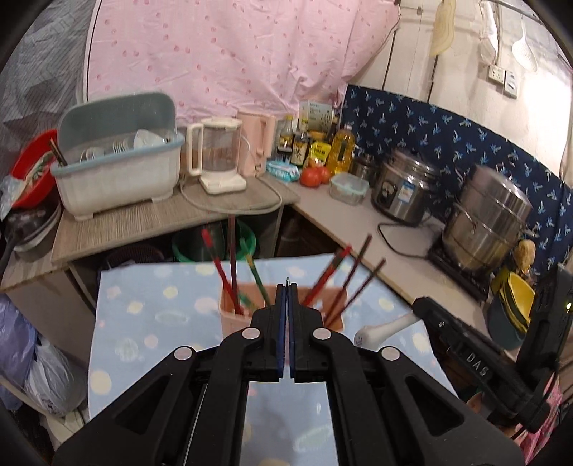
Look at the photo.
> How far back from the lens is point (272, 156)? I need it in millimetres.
1003
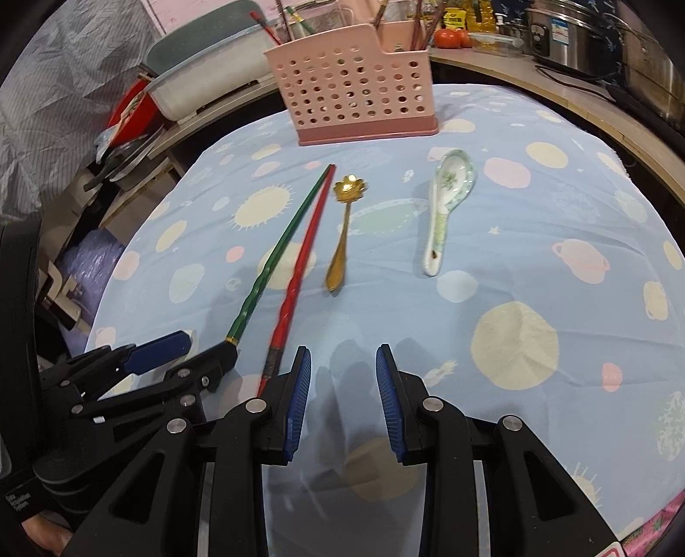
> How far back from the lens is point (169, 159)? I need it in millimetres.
580
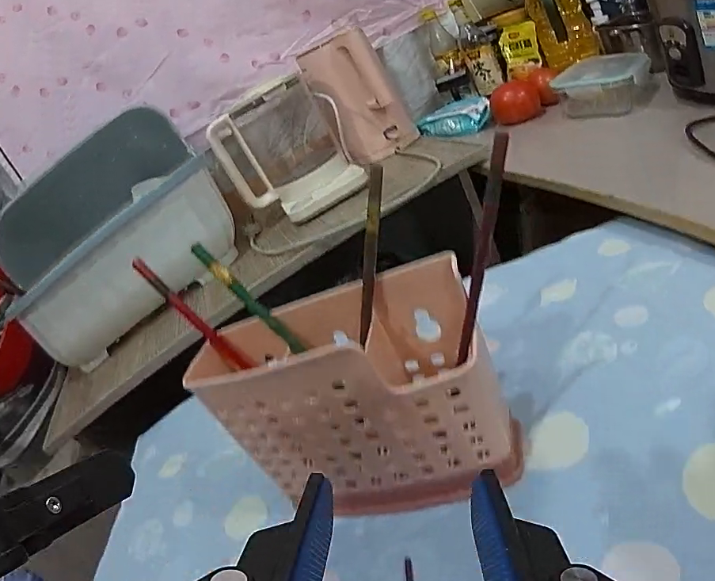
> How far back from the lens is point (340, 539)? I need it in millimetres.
321
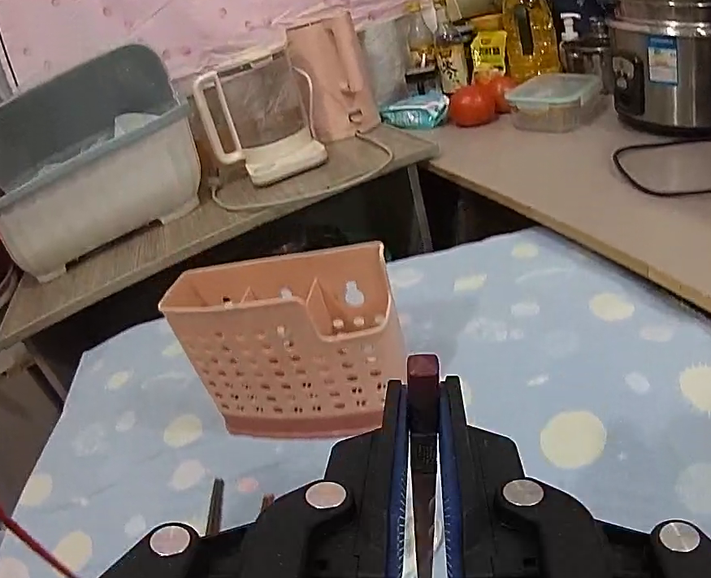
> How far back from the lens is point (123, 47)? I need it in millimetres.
756
